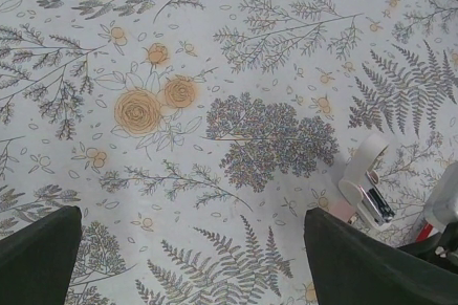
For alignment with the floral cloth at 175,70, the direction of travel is left.
